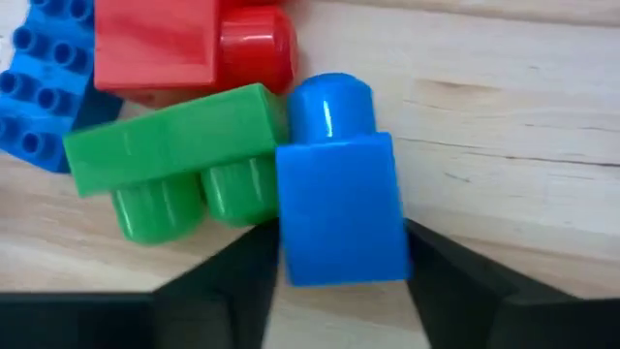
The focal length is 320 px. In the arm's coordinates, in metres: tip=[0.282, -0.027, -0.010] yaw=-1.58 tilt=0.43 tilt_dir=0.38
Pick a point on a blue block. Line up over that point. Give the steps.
Blue block: pixel (338, 184)
Going straight down, the gripper lands at: (340, 229)
Error right in the picture ≈ 0.002 m
Error up in the picture ≈ 0.015 m
Picture right, in the arm's axes = (cos(yaw), sin(yaw)) = (cos(-1.58), sin(-1.58)) = (-0.009, -1.000)
Picture up, in the arm's axes = (-sin(yaw), cos(yaw)) = (1.000, -0.009)
Move = error right · picture right + error up · picture up = 0.002 · (-0.009, -1.000) + 0.015 · (1.000, -0.009) = (0.015, -0.002) m
New position = tip + move = (0.282, -0.027) + (0.015, -0.002) = (0.297, -0.029) m
Distance to move = √(0.015² + (-0.002)²) = 0.015 m
Already lined up (within 0.02 m)? 0.015 < 0.02, so yes
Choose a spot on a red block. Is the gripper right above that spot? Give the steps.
Red block: pixel (189, 44)
Going straight down, the gripper lands at: (340, 229)
Error right in the picture ≈ -0.042 m
Error up in the picture ≈ 0.056 m
Picture right, in the arm's axes = (cos(yaw), sin(yaw)) = (cos(-1.58), sin(-1.58)) = (-0.009, -1.000)
Picture up, in the arm's axes = (-sin(yaw), cos(yaw)) = (1.000, -0.009)
Move = error right · picture right + error up · picture up = -0.042 · (-0.009, -1.000) + 0.056 · (1.000, -0.009) = (0.056, 0.041) m
New position = tip + move = (0.282, -0.027) + (0.056, 0.041) = (0.338, 0.014) m
Distance to move = √(0.056² + 0.041²) = 0.069 m
Lined up (within 0.02 m)? 0.069 ≥ 0.02, so no
